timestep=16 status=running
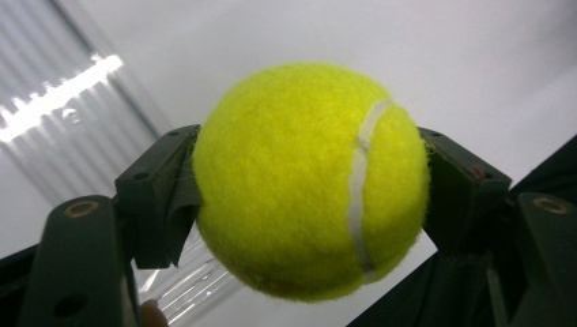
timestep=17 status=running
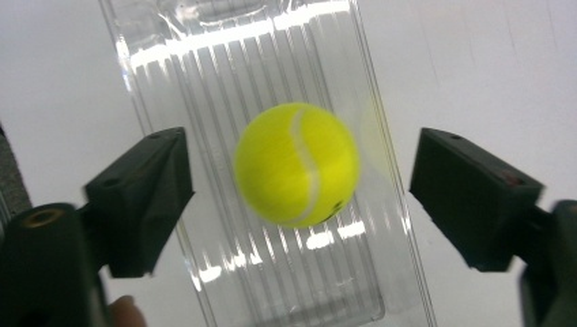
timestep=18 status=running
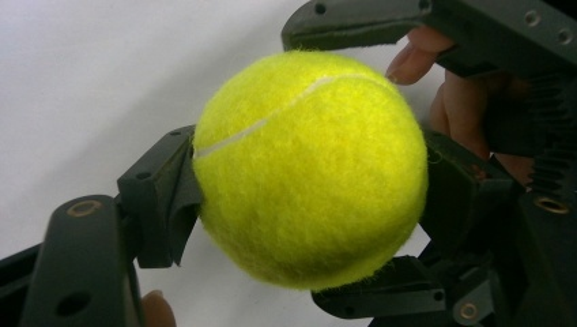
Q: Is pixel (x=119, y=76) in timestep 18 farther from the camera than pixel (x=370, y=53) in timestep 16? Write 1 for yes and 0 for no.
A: 0
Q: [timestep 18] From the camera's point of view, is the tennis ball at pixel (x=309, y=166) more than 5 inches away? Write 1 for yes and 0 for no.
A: 0
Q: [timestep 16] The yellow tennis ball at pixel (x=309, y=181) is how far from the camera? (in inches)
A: 2.3 inches
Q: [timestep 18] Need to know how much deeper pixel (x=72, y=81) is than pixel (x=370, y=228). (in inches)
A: 3.0 inches
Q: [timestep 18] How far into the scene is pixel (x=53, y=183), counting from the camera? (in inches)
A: 5.4 inches
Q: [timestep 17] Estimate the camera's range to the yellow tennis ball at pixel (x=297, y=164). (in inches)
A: 5.1 inches
